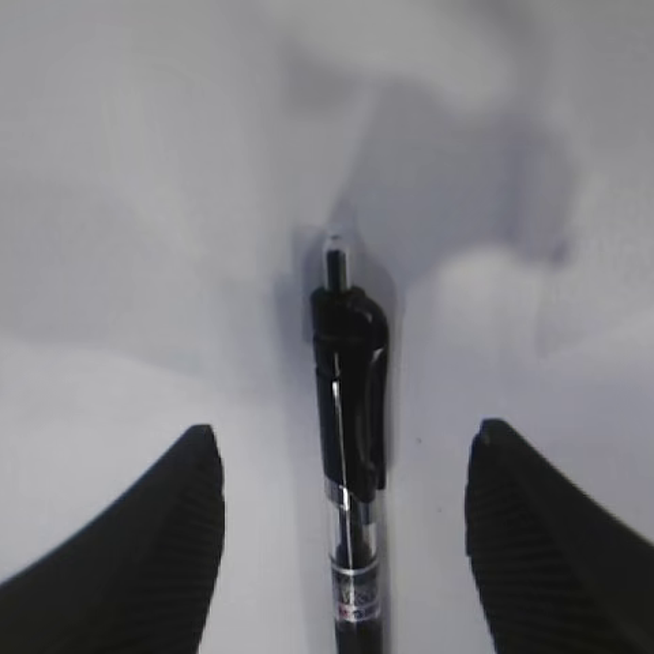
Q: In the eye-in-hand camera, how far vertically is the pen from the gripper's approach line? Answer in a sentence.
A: It's 1.7 cm down.
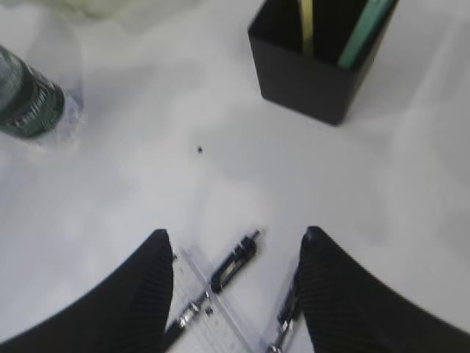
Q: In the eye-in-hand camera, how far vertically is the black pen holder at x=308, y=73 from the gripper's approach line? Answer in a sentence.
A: It's 3.0 cm up.
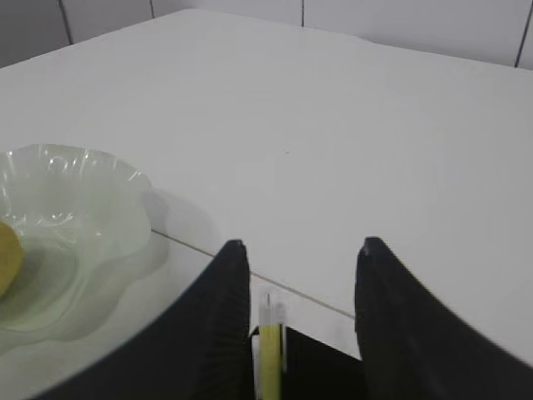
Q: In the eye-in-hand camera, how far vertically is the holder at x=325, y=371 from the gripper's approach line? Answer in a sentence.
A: It's 8.6 cm down.
